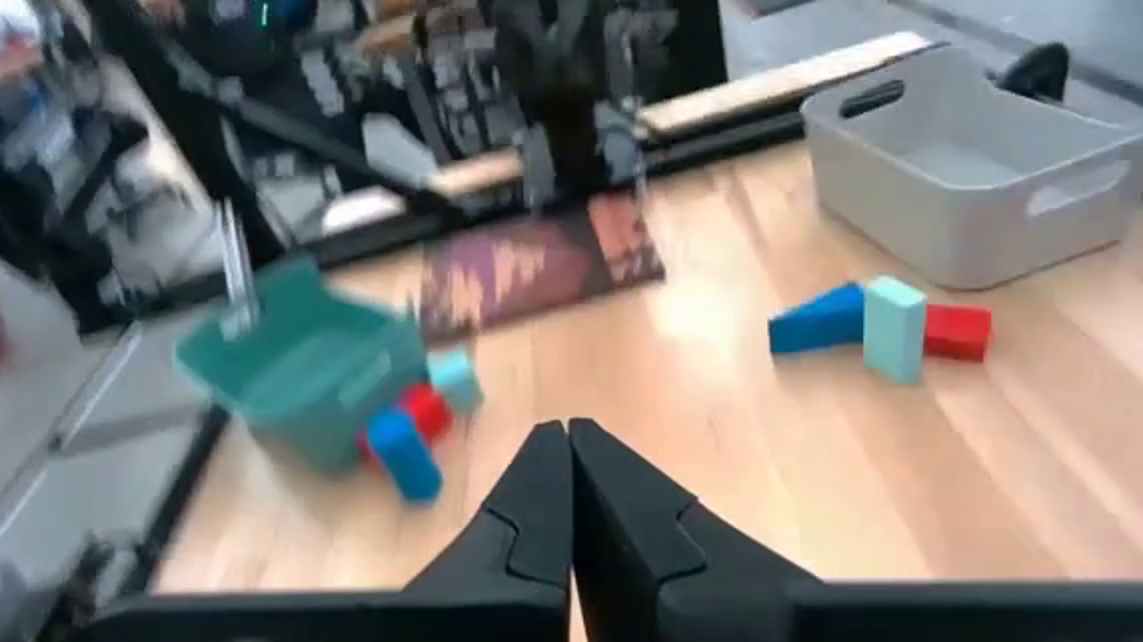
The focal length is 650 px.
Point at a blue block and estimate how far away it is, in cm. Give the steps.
Location: (820, 325)
Edge pixels: (813, 298), (821, 347)
Apparent span = sqrt((821 - 813)^2 + (347 - 298)^2) = 50 px
True span: about 3.3 cm
Depth = focal length * true span / apparent span = 650 * 3.3 / 50 = 42.9 cm
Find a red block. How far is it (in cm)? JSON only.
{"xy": [958, 325], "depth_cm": 38.1}
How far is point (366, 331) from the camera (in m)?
0.570
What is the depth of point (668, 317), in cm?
49.2
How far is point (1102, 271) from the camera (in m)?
0.397
